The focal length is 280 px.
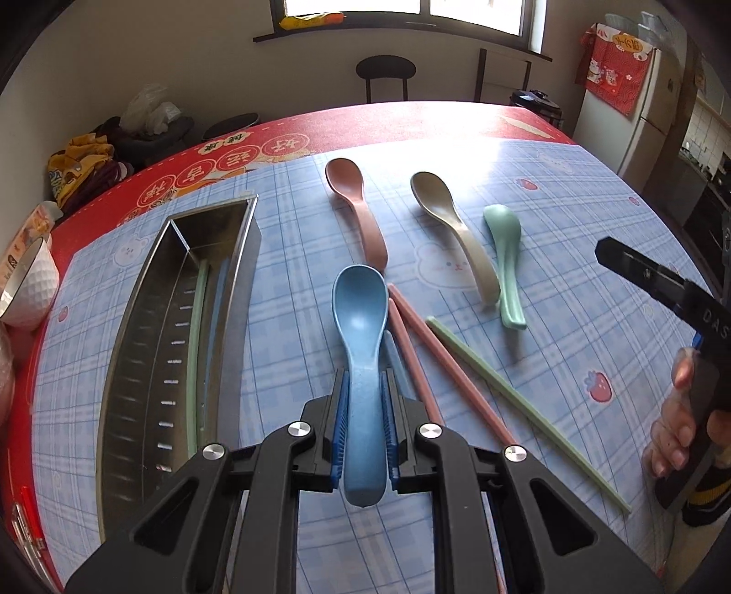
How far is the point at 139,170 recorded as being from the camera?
665mm

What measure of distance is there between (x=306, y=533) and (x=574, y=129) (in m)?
2.288

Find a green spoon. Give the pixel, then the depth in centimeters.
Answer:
[505,260], 20.3 centimeters

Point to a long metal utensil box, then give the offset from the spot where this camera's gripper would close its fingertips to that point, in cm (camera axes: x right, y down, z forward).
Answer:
[151,347], offset (-16.2, -0.2, 3.9)

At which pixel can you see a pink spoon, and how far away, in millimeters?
(357, 205), 226 millimeters

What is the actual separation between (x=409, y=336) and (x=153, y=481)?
20.5 cm

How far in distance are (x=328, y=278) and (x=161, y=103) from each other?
3.477 feet

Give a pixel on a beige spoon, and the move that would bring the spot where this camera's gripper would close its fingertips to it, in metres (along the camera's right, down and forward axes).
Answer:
(470, 245), offset (0.080, -0.078, 0.066)

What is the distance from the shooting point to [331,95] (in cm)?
95.5

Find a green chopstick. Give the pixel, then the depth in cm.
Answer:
(525,406), 14.5 cm

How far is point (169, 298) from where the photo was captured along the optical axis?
7.94 inches

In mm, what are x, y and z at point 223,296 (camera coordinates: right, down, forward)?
(-83, -4, 152)

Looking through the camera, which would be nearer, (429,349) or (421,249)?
(429,349)

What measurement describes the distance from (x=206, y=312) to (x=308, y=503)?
15.4 centimetres

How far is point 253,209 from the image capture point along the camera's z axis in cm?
20.0

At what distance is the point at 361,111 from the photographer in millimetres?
425

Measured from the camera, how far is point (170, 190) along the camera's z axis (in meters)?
0.317

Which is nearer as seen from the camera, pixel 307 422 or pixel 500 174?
pixel 307 422

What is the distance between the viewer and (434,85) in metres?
1.015

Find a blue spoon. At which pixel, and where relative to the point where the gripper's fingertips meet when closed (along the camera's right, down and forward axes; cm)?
(359,329), offset (-0.2, -2.1, 1.5)

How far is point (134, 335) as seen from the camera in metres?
0.151

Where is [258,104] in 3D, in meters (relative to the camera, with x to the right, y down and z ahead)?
(-0.431, -0.824, 0.890)
